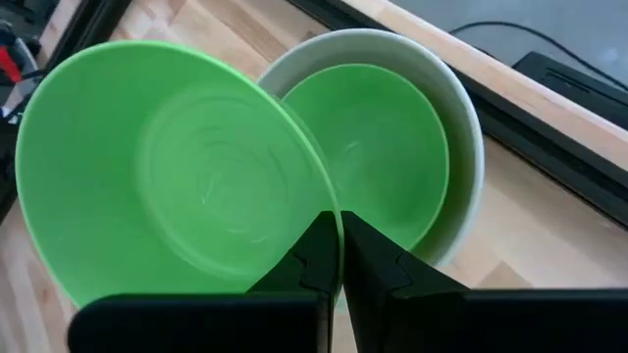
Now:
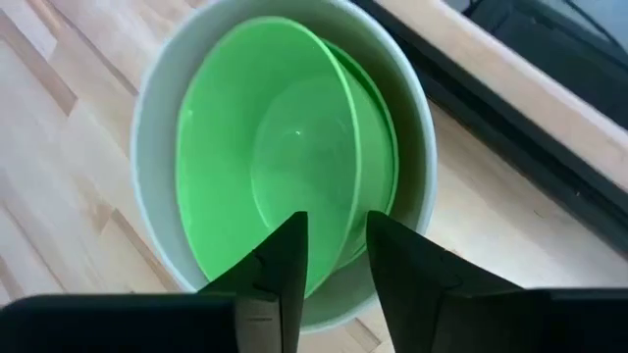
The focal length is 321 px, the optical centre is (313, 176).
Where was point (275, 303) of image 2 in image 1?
on the gripper
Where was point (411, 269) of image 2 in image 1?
on the gripper
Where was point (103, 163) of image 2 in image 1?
hidden
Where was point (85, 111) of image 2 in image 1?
hidden
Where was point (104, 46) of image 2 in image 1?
hidden
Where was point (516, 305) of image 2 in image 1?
on the gripper
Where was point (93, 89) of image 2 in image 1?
hidden
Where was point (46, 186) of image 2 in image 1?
hidden
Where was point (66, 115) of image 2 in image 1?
hidden
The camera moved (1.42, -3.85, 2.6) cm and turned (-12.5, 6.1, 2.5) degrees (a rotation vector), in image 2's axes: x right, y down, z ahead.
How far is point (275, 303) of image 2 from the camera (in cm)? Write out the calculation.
Match in image 1: it moves with the camera, so can't triangulate
Depth ≈ 5.4 cm
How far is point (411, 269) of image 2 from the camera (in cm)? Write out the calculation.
Match in image 1: it moves with the camera, so can't triangulate
Depth ≈ 7.1 cm
